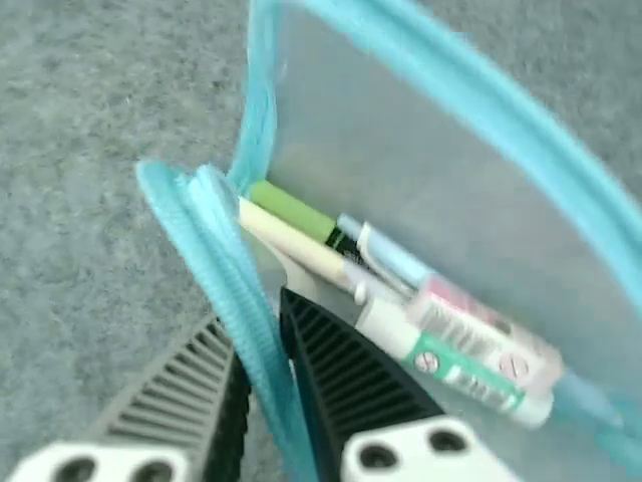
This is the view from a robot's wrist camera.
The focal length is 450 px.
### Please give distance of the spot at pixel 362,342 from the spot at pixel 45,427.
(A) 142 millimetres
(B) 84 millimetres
(A)

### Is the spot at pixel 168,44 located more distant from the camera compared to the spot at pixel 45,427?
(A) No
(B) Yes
(B)

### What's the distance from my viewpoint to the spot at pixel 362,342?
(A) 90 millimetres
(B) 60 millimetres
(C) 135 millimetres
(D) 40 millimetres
(A)

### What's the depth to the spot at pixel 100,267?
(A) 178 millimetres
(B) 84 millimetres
(A)

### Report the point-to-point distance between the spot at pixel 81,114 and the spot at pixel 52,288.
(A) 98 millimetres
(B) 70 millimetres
(B)

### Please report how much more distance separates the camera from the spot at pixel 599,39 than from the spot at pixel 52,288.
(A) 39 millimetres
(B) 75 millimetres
(B)

